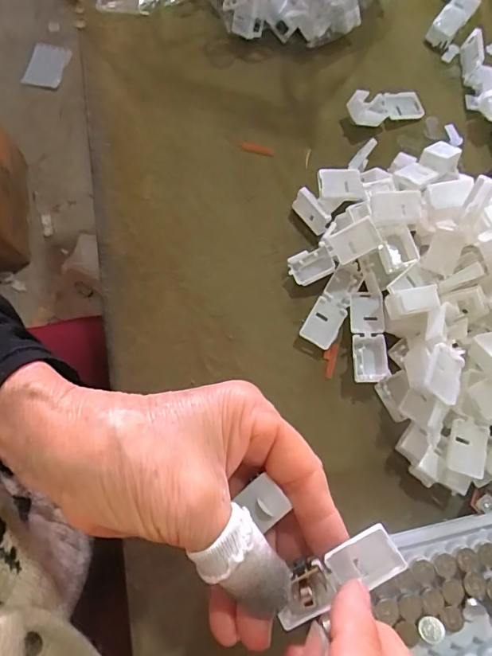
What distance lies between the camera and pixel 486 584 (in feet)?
0.737

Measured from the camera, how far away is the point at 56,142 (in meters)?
1.164

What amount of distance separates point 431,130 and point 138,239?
22.6 centimetres

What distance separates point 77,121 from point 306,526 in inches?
50.31

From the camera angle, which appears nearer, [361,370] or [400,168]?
[361,370]

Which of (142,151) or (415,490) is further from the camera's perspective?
(142,151)

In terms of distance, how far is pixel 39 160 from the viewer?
1.143 m

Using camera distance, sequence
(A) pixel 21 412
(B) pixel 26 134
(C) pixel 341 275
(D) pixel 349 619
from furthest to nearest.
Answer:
(B) pixel 26 134 > (C) pixel 341 275 > (A) pixel 21 412 > (D) pixel 349 619

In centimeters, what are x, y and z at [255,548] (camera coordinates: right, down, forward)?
(0.3, 8.3, 17.3)

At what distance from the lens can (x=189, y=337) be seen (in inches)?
11.01

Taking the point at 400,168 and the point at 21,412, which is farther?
the point at 400,168

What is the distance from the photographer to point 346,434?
269mm

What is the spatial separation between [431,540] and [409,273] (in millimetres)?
145

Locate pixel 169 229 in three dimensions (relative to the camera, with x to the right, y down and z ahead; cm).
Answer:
(-5.0, -6.4, 30.0)

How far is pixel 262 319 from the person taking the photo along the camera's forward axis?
0.286 meters

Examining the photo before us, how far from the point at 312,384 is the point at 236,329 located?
0.057 metres

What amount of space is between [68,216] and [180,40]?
85.9 centimetres

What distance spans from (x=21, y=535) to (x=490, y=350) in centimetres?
27.4

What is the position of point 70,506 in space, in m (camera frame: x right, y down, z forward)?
(-0.069, 0.070, 0.181)

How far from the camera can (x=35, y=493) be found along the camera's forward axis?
0.286 m

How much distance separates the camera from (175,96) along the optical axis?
327 mm

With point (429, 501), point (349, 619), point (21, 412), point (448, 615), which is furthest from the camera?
point (429, 501)

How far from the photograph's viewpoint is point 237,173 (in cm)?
31.4
